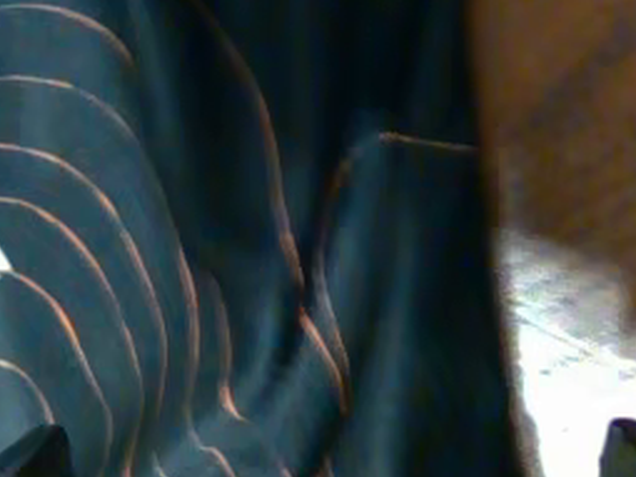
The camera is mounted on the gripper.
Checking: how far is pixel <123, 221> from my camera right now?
5.1 in
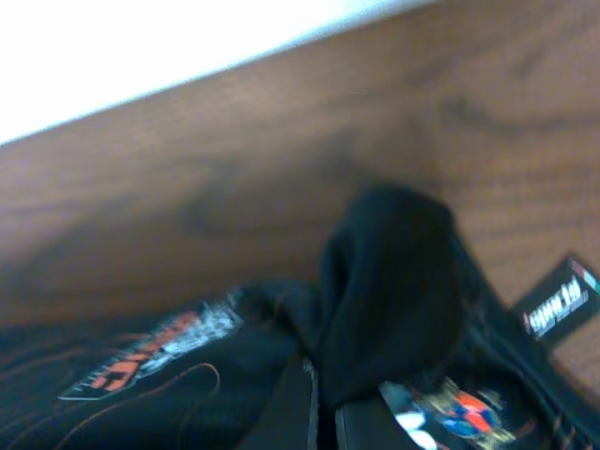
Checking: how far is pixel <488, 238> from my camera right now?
8.5 in
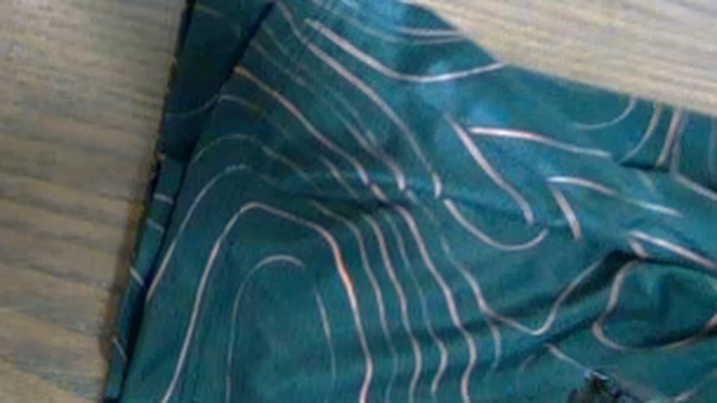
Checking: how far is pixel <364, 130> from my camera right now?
10.8 in
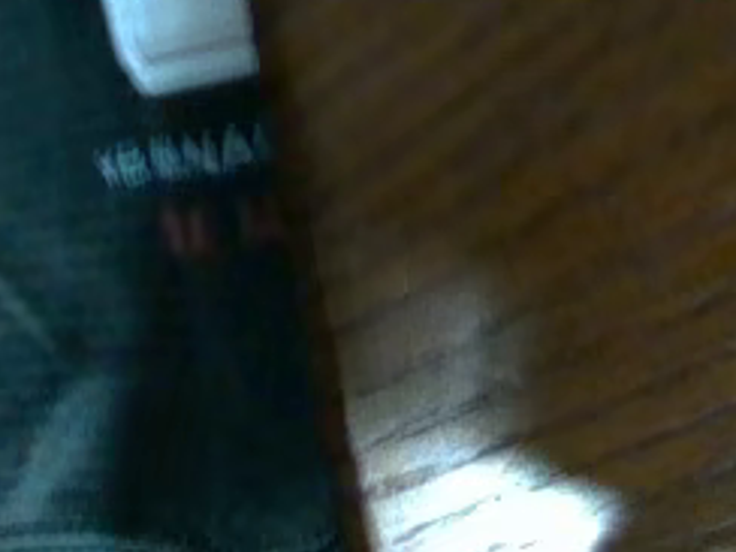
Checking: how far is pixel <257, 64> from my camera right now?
3.3 in
